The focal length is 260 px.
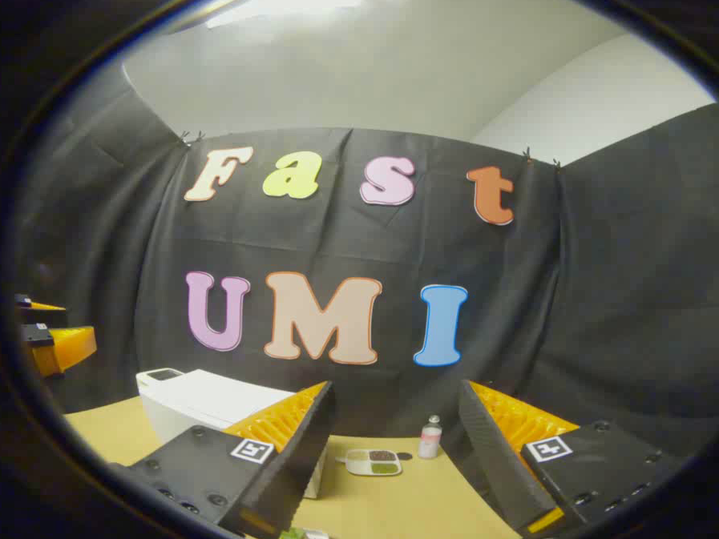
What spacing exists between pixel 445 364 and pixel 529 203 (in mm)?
765

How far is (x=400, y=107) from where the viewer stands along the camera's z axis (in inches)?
67.59

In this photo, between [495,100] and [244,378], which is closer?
[244,378]

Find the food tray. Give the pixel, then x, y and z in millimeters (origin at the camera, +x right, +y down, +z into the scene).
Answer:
(373, 461), at (10, 639, 553)

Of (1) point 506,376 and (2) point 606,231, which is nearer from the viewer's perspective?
(2) point 606,231

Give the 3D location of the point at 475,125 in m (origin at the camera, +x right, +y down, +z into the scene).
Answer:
(0.994, -1.527, 1.825)

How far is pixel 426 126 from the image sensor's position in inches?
77.88

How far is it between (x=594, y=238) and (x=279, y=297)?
3.567ft

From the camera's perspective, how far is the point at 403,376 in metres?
0.75

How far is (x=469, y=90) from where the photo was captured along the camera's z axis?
135.9 cm

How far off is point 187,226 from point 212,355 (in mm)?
570

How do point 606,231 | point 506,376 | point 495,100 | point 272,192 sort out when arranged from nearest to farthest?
1. point 606,231
2. point 506,376
3. point 272,192
4. point 495,100

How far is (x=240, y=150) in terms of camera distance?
94.4 centimetres

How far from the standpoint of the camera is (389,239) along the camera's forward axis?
2.758ft

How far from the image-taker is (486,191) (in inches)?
33.42

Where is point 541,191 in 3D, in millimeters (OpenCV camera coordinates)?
(734, -378, 818)

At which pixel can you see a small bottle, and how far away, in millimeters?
[431,437], 565 millimeters

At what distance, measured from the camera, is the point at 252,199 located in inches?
34.63

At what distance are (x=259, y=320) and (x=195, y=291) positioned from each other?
0.29m
